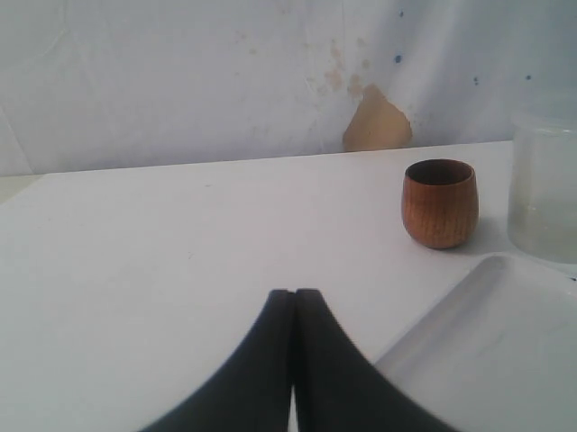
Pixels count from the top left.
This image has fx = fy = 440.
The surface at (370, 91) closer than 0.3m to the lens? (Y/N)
N
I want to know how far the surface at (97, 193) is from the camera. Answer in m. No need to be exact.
0.69m
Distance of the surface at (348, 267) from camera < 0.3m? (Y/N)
N
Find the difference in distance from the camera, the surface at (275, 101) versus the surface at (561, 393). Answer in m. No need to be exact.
0.42m
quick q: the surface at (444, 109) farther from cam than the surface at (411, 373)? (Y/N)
Y
